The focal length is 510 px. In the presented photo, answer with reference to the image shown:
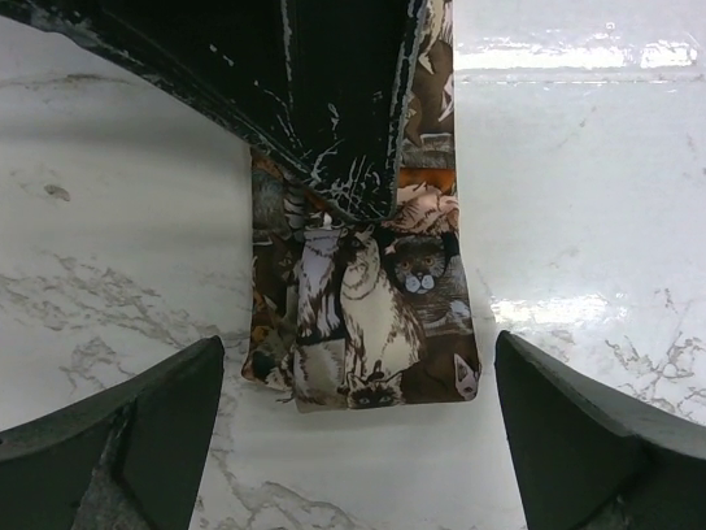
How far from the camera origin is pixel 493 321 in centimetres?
15.5

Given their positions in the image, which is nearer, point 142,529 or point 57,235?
point 142,529

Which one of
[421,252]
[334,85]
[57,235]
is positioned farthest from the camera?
[57,235]

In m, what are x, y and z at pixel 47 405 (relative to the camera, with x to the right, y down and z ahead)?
(-0.097, 0.045, 0.160)

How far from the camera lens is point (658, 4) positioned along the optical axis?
0.14 m

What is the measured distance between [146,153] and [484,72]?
0.10 metres

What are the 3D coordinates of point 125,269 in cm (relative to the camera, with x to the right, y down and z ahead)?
(-6.8, 0.1, 15.3)

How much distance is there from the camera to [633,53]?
0.14m

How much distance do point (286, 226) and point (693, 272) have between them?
12.4 centimetres

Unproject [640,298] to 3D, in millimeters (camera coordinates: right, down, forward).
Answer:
(89, 10, 154)

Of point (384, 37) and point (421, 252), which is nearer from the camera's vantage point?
point (384, 37)

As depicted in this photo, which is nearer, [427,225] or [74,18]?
[74,18]

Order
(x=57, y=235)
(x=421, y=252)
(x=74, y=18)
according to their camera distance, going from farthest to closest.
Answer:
1. (x=57, y=235)
2. (x=421, y=252)
3. (x=74, y=18)

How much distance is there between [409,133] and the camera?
0.450 ft

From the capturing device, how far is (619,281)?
0.502 feet

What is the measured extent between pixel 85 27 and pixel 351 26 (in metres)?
0.05

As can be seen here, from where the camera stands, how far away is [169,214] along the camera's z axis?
150 millimetres

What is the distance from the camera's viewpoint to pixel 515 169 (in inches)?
5.82

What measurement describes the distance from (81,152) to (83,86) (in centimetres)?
1.8

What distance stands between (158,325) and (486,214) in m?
0.10

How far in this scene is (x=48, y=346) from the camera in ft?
0.52

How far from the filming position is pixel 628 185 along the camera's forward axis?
0.487 feet

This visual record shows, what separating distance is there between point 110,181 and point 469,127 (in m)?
0.10
